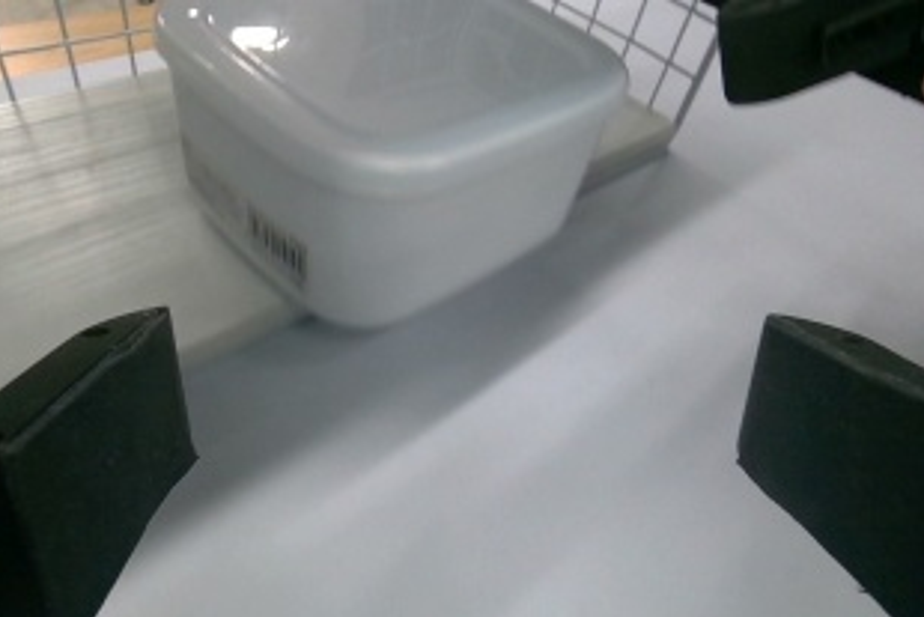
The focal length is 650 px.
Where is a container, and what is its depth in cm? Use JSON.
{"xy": [391, 120], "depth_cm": 15.9}
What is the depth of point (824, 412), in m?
0.08
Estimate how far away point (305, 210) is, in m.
0.17
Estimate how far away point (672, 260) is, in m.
0.28
